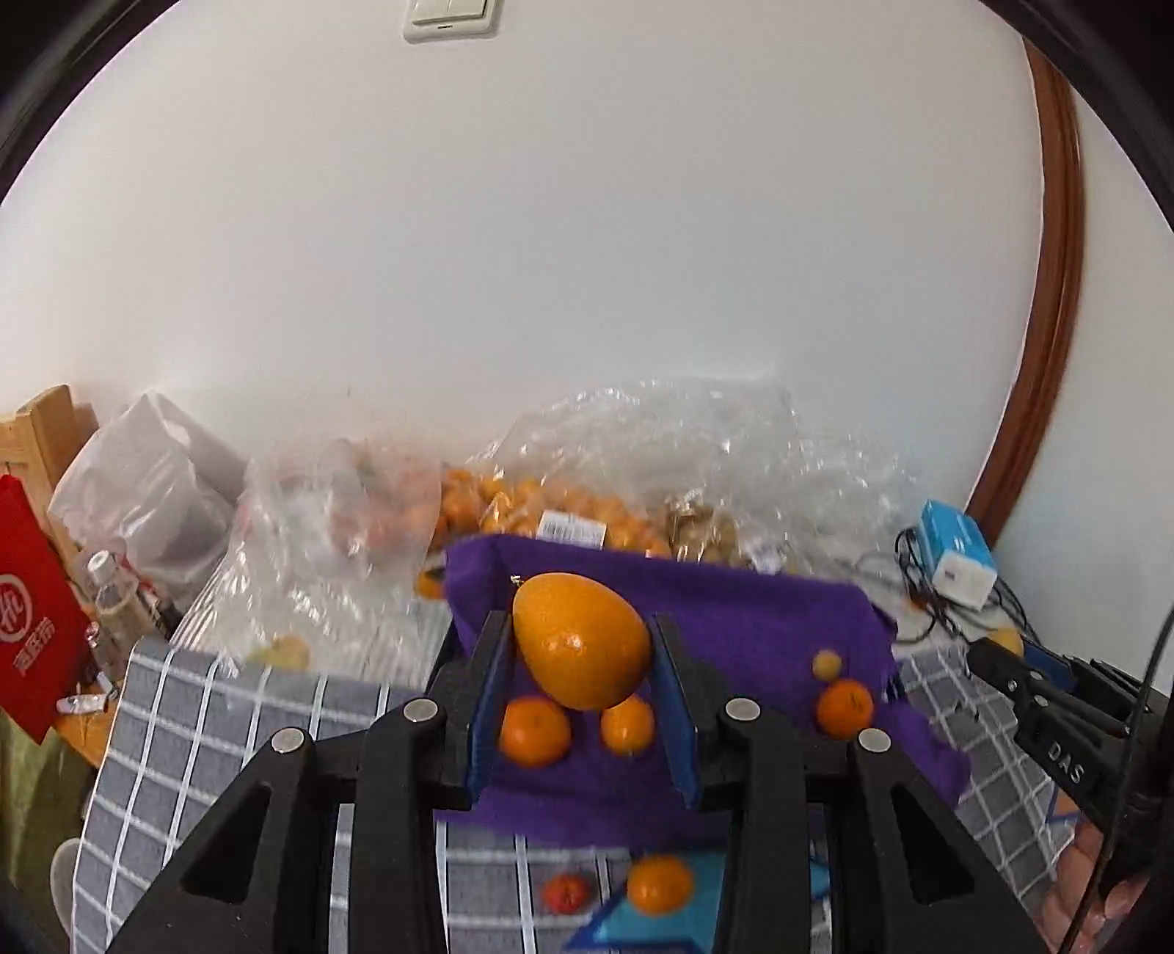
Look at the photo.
Can you confirm whether the orange at pixel (585, 643) is narrower than 7 centimetres?
yes
Imagine the robot picked up the draped purple fleece cloth at pixel (756, 627) and placed it at the orange at pixel (585, 643). Would it have moved the object closer to the camera or farther from the camera?
closer
